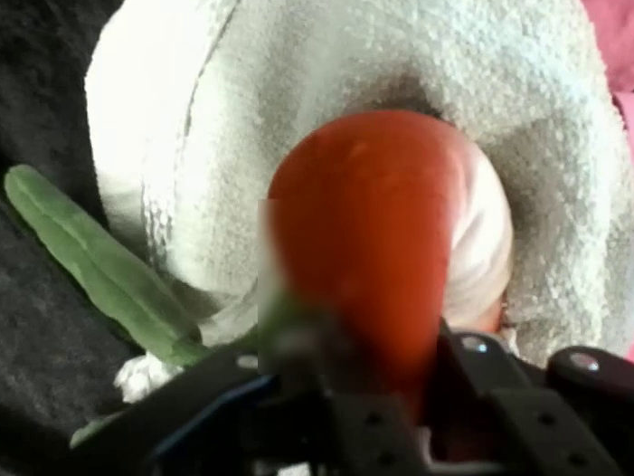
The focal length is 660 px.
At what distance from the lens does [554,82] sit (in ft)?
0.52

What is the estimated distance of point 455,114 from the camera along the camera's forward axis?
160mm

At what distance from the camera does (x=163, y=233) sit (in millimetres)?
219

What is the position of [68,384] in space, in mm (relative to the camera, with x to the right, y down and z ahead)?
(-98, 57, 253)

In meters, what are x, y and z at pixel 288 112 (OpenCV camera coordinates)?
(-0.008, -0.036, 0.189)

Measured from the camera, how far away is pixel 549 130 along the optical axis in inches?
6.26

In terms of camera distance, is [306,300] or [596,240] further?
[596,240]

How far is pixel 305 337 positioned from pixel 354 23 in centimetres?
8.6

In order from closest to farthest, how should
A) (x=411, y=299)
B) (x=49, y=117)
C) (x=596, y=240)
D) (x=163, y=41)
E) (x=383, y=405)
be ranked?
1. (x=383, y=405)
2. (x=411, y=299)
3. (x=596, y=240)
4. (x=163, y=41)
5. (x=49, y=117)

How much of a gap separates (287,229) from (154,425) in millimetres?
56

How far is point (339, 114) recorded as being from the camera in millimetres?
173

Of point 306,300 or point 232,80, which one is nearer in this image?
point 306,300

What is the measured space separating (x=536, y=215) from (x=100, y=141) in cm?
14.4

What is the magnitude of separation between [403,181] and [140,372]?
0.15 metres

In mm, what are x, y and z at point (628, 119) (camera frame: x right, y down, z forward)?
(89, -35, 201)

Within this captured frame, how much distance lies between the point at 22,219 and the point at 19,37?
66 mm

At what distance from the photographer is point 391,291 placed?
0.424 feet

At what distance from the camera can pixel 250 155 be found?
0.20m

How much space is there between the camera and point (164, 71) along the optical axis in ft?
0.70

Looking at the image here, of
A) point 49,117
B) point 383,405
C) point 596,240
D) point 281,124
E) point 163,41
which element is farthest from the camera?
point 49,117

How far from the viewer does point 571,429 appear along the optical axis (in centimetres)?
10.0

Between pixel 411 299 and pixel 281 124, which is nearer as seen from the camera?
pixel 411 299

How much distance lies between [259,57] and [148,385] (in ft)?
0.41
